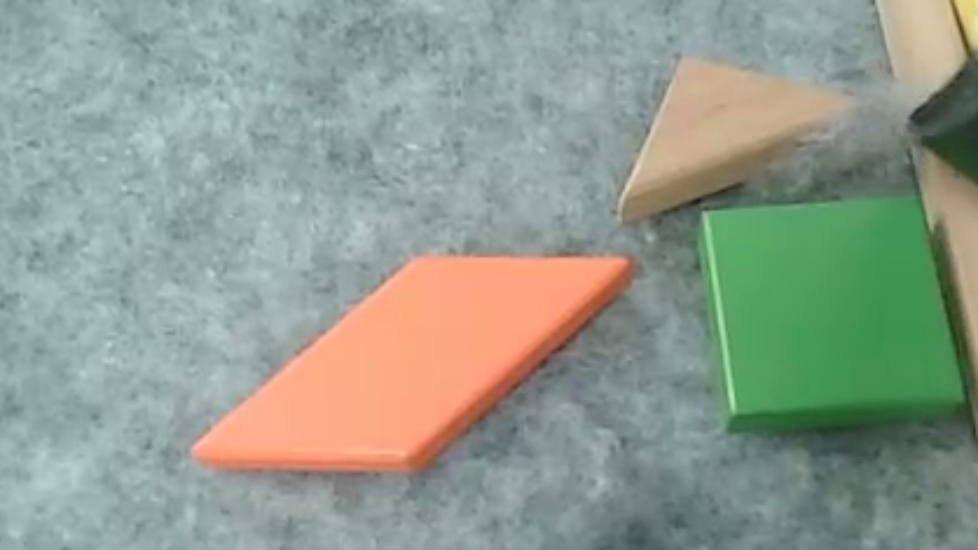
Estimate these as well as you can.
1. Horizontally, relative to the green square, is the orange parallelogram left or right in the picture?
left
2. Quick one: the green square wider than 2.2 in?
nope
